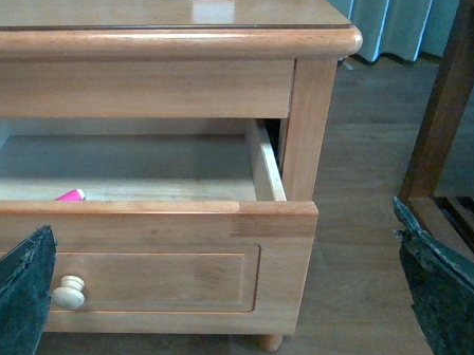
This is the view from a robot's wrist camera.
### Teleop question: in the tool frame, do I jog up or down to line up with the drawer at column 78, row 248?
down

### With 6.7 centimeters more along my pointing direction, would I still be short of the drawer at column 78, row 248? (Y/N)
Y

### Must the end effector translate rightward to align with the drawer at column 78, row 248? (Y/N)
N

